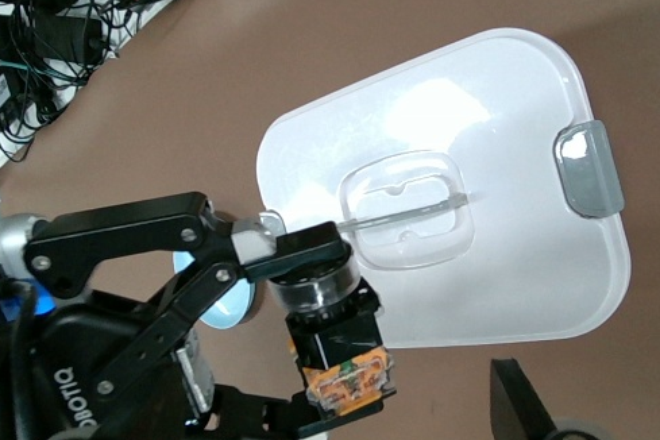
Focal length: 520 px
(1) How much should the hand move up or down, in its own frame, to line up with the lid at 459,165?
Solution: up 4.2 cm
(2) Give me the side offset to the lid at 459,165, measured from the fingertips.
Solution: right 8.4 cm
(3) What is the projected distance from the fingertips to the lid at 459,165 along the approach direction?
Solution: 26.1 cm
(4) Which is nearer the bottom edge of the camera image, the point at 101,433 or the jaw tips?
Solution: the point at 101,433
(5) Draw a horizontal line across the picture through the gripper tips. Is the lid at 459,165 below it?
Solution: no
